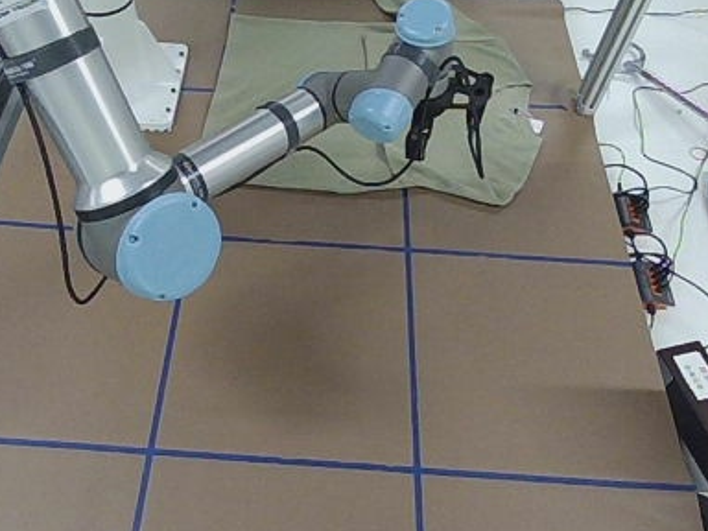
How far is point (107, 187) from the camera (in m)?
0.679
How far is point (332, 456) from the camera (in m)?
1.016
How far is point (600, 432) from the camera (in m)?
1.036
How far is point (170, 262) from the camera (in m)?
0.703
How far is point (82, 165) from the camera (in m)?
0.677
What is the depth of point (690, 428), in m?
1.100
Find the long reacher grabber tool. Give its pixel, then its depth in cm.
(635, 65), 167.4 cm
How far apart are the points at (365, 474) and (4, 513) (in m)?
0.520
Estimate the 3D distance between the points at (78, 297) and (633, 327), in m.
0.942
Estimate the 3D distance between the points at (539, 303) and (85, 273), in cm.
79.1
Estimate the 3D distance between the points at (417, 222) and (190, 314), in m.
0.454
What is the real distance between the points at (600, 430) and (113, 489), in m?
0.735
